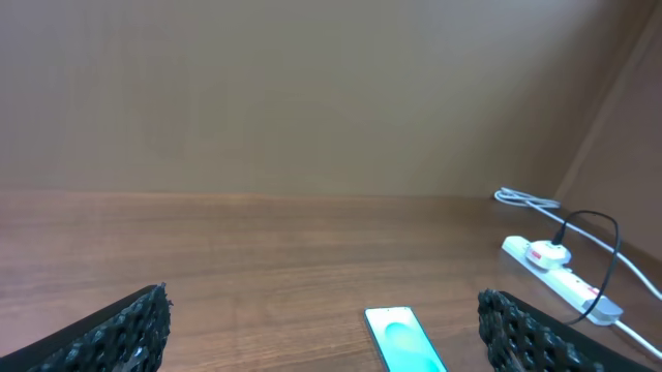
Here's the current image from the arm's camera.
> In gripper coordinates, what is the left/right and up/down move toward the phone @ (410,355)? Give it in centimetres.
right 9.1, then down 27.3
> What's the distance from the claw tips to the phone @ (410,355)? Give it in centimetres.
34.5
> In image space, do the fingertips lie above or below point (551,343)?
above
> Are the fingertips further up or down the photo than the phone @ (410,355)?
up
